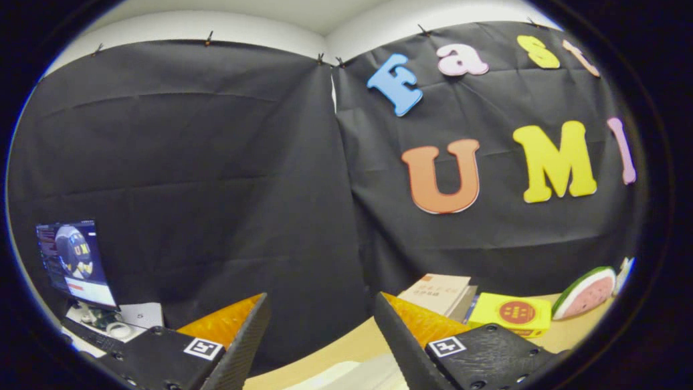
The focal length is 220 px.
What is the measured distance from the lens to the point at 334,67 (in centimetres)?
111.1

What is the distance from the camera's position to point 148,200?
50.8 centimetres

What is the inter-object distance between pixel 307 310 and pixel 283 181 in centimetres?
67.5

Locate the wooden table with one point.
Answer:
(294, 374)

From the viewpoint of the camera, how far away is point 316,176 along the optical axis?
959mm

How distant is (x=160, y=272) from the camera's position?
1.709 feet

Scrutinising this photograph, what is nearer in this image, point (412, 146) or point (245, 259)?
point (245, 259)

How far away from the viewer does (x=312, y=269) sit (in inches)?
34.75

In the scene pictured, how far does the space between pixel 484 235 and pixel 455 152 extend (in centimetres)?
39.1

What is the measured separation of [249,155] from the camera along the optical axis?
30.75 inches

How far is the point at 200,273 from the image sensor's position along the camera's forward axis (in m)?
0.633

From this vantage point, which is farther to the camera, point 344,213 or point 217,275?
point 344,213

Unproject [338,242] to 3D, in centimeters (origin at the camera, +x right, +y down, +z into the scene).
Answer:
(-3.3, 25.1, 97.3)

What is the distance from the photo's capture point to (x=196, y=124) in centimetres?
62.3

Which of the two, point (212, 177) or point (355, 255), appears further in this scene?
point (355, 255)

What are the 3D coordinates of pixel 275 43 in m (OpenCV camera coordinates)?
(-0.378, -1.024, 0.888)

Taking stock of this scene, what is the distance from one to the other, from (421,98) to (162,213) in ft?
3.902

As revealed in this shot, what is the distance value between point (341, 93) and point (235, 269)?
1131 mm
